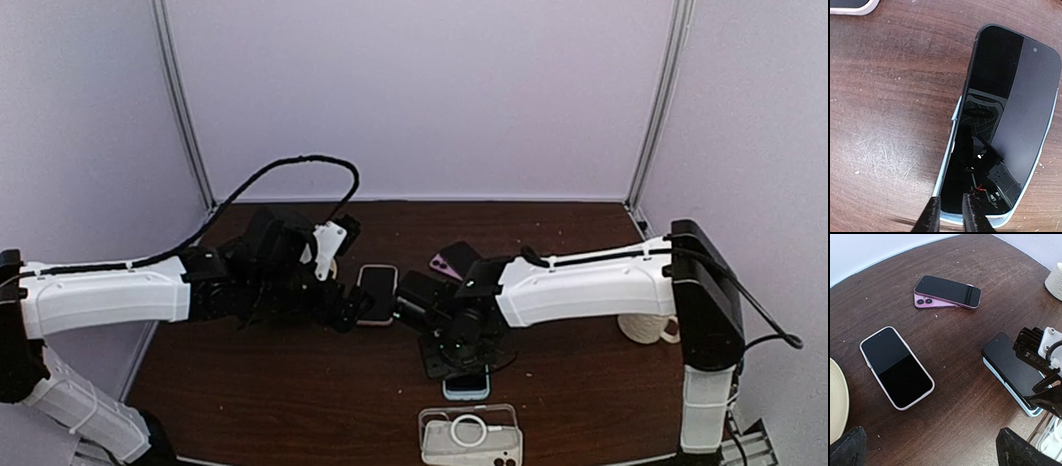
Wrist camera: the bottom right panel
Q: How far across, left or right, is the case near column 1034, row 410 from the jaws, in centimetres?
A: From here, 18.1 centimetres to the right.
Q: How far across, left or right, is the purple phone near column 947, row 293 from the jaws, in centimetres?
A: From here, 3.5 centimetres to the right.
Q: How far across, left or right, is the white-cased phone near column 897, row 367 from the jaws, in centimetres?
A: From here, 5.8 centimetres to the left.
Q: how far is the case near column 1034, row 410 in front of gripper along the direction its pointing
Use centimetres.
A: 11.1 centimetres ahead.
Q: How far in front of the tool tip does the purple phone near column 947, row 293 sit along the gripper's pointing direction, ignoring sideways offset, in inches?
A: Something like 12.0 inches.
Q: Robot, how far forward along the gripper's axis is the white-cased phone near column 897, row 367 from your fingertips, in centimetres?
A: Close to 17.4 centimetres.
